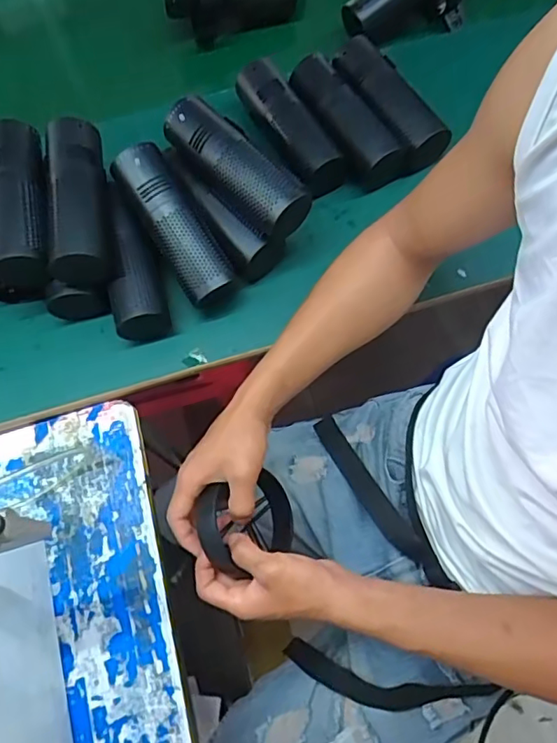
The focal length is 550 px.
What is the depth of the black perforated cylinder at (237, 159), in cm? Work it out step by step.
Edge pixels: (174, 105), (301, 225)
Actual size ≈ 17.3 cm
Size in the image = sqrt((301 - 174)^2 + (225 - 105)^2) = 175 px
Depth = focal length * actual size / size in the image = 550 * 17.3 / 175 = 54.4 cm
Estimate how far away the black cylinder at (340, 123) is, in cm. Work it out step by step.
Edge pixels: (306, 57), (389, 183)
Actual size ≈ 17.1 cm
Size in the image = sqrt((389 - 306)^2 + (183 - 57)^2) = 151 px
Depth = focal length * actual size / size in the image = 550 * 17.1 / 151 = 62.3 cm
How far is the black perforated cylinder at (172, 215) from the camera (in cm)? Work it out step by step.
Edge pixels: (126, 148), (221, 302)
Actual size ≈ 18.6 cm
Size in the image = sqrt((221 - 126)^2 + (302 - 148)^2) = 181 px
Depth = focal length * actual size / size in the image = 550 * 18.6 / 181 = 56.5 cm
